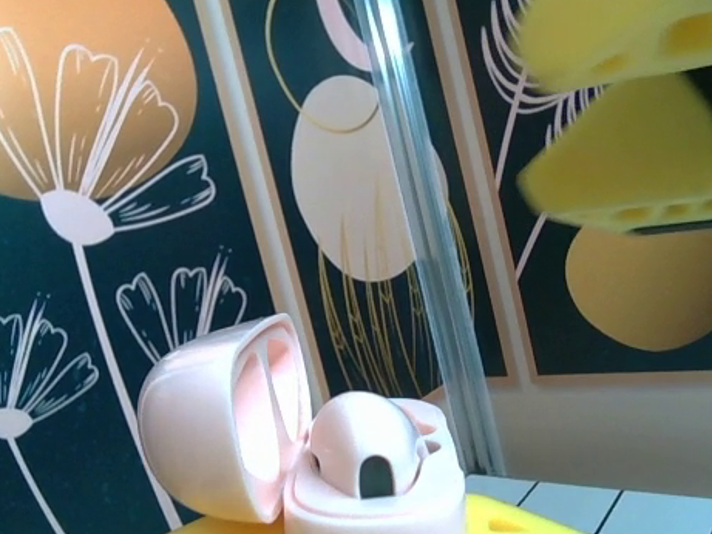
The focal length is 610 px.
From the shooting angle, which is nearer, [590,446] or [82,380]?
[82,380]

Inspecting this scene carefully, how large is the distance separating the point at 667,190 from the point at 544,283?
1.947ft

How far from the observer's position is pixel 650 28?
102mm

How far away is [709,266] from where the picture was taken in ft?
2.041

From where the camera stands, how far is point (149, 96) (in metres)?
0.548

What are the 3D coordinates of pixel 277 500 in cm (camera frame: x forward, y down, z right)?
(7.4, 2.9, -1.0)

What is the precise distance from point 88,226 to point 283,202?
0.211 m

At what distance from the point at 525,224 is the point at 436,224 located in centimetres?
11.8

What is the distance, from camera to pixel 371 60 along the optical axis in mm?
796

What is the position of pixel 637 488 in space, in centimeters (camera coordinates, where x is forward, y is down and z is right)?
(71.0, 26.8, 34.0)

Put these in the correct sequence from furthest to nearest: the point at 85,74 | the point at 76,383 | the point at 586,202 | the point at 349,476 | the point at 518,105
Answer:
the point at 518,105 > the point at 85,74 > the point at 76,383 > the point at 586,202 > the point at 349,476

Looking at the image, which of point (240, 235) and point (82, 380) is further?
point (240, 235)

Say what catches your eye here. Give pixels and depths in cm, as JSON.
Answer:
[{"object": "lid", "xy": [216, 422], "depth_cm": 7.0}]

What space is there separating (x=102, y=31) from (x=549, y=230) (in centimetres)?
50.8

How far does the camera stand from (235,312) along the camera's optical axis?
22.97 inches

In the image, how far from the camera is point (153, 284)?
525mm

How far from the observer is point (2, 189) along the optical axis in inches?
17.63

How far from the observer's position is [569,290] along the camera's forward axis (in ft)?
2.376
